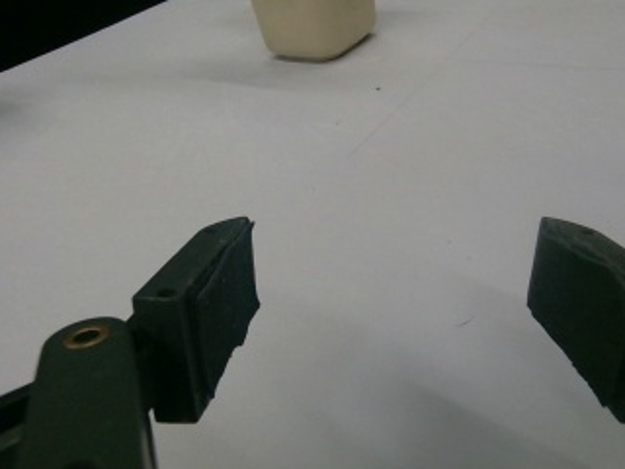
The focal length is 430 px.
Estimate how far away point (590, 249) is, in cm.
8.3
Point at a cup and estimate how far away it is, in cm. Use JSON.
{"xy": [313, 26], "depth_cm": 31.6}
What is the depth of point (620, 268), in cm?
7.5
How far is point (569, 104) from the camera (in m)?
0.235
